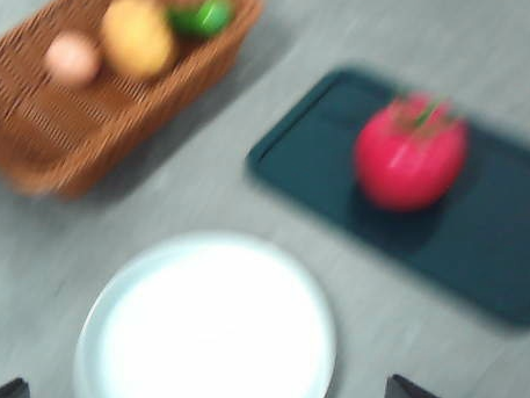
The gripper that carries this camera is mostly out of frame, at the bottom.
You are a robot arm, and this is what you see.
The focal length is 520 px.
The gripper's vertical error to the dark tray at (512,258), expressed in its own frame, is 62 millimetres down.
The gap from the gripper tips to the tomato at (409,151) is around 307 millimetres.
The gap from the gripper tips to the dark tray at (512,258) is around 350 millimetres.
